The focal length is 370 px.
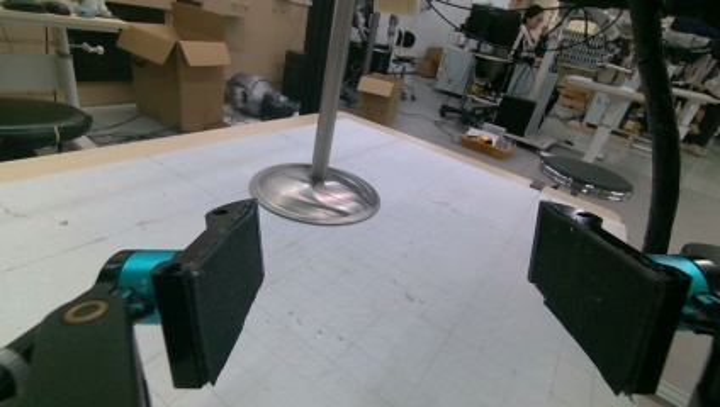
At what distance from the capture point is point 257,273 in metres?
0.095

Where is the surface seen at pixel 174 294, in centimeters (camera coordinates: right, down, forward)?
(-3.2, 1.6, 6.4)

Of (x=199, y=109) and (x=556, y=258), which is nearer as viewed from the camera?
(x=556, y=258)

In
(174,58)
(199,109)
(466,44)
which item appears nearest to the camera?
(174,58)

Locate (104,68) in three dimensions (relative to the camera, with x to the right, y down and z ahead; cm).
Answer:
(-154.4, -81.4, 220.5)

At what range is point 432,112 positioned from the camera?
12.517ft

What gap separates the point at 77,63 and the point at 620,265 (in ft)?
9.018

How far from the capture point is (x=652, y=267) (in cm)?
6.6

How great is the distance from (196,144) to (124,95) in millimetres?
2356

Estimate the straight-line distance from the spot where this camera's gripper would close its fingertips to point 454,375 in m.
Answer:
0.168

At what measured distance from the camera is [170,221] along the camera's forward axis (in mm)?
325

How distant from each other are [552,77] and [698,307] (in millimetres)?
3917

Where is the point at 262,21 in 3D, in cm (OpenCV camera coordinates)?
(-78.3, -145.9, 293.1)

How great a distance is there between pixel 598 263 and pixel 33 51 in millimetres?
2237

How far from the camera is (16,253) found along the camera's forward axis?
257mm

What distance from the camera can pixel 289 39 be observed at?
3.258m

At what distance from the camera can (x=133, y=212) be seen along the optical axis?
32.5 cm

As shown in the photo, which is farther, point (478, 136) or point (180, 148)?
point (478, 136)

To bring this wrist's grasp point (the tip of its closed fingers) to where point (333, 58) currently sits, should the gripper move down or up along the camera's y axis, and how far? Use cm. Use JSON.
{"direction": "up", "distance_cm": 14.8}

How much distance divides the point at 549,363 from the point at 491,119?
3.579 metres

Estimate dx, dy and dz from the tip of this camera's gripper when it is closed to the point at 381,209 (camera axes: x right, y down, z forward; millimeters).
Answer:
(14, -1, 306)

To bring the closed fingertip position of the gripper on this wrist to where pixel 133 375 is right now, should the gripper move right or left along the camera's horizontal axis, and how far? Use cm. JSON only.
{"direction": "left", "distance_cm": 3.8}

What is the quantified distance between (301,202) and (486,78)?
377.6 centimetres

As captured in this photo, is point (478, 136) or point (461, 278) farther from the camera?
point (478, 136)

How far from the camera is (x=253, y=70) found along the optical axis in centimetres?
304.3

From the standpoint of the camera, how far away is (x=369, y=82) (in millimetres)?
3032

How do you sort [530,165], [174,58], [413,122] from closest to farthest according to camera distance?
[174,58] → [530,165] → [413,122]
